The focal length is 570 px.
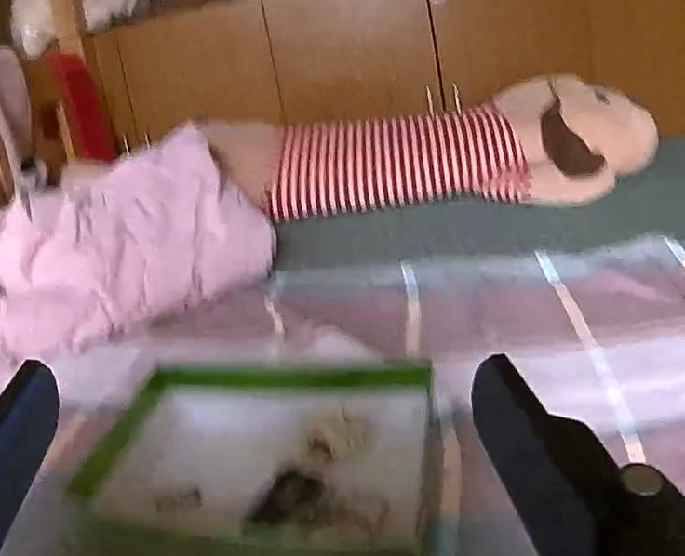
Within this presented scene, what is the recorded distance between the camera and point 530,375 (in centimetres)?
56.8

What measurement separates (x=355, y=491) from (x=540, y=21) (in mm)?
1143

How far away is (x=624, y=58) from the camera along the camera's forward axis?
1199 mm

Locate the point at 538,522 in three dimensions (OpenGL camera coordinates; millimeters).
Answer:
(34, -42, -88)

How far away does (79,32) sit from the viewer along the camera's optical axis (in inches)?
46.54

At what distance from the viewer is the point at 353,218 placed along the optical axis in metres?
1.089

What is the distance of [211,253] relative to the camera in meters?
0.818

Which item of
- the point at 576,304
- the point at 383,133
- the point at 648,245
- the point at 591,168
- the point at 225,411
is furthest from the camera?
the point at 383,133

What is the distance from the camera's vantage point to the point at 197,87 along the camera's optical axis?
1292 mm

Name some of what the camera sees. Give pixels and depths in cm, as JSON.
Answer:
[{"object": "shallow green-rimmed box", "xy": [130, 419], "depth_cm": 49.6}, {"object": "pink pillow", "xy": [102, 238], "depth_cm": 77.4}, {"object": "long striped plush toy", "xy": [428, 154], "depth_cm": 109.6}]

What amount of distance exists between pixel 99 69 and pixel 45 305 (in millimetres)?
830

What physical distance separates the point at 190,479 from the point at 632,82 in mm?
1296

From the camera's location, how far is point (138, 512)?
1.498 feet

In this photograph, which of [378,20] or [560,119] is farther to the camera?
[378,20]

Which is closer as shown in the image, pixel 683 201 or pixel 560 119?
pixel 683 201

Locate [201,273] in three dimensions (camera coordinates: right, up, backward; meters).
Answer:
(-0.201, 0.005, -0.806)

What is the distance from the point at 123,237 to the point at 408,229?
479 mm

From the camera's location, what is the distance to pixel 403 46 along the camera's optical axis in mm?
1231
